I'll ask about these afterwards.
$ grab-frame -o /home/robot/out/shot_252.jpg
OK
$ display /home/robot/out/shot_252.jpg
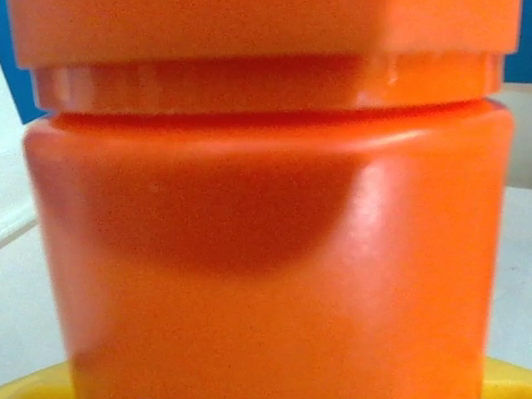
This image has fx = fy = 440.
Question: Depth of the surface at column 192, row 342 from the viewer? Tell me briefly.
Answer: 4.9 cm, roughly.

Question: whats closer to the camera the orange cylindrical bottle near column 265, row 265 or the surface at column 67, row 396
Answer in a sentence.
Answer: That would be the orange cylindrical bottle near column 265, row 265.

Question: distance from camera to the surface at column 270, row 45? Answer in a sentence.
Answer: That's 4.3 cm.

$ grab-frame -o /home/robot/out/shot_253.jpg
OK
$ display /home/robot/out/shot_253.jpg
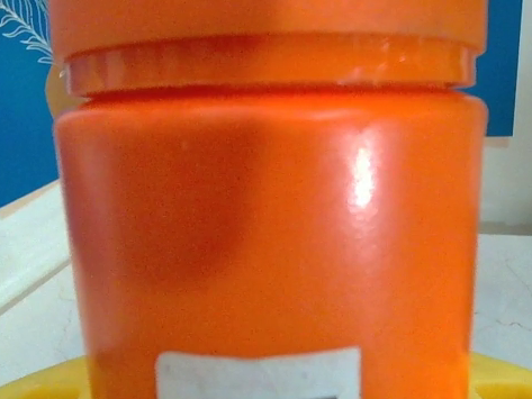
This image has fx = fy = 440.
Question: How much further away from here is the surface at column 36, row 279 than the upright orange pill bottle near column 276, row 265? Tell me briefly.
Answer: by 62.2 cm

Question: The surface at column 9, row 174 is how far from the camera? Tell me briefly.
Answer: 63.2 cm, roughly.

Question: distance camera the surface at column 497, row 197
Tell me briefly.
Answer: 64.2 cm from the camera.

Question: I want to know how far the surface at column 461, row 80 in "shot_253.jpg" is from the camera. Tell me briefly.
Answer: Roughly 5.4 cm from the viewpoint.

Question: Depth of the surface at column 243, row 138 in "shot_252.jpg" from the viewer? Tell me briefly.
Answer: Around 4.4 cm.

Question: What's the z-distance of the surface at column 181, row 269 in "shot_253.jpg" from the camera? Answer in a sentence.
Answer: I'd estimate 4.9 cm.

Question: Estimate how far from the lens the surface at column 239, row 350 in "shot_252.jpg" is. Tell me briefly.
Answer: 4.8 cm, roughly.

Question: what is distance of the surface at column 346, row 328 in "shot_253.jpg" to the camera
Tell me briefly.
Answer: 4.9 cm, roughly.

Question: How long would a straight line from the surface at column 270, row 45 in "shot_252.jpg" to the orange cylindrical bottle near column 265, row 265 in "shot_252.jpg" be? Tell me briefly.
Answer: Approximately 2.2 cm.

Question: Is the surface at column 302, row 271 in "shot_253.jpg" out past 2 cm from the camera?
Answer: Yes.

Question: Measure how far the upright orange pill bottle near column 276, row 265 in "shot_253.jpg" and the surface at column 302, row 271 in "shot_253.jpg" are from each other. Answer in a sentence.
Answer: My estimate is 0.3 cm.

